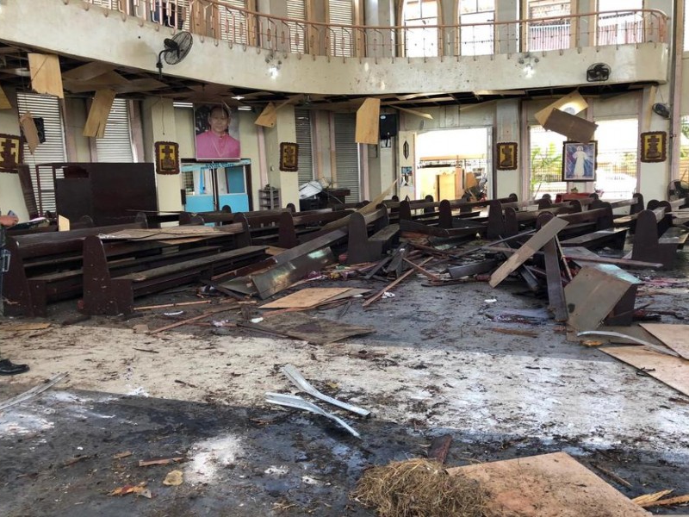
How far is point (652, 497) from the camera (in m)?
2.574
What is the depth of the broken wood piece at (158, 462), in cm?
304.3
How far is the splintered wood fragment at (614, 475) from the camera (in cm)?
280.5
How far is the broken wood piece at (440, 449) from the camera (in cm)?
310.5
